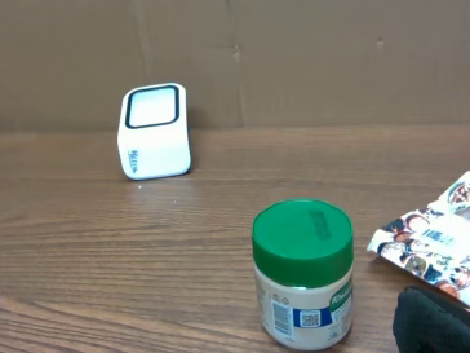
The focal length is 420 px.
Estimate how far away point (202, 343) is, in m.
0.306
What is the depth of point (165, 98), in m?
0.576
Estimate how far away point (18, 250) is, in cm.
44.7
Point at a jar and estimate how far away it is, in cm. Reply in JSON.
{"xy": [301, 229], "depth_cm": 27.4}
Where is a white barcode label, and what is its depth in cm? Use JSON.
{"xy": [282, 313], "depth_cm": 27.3}
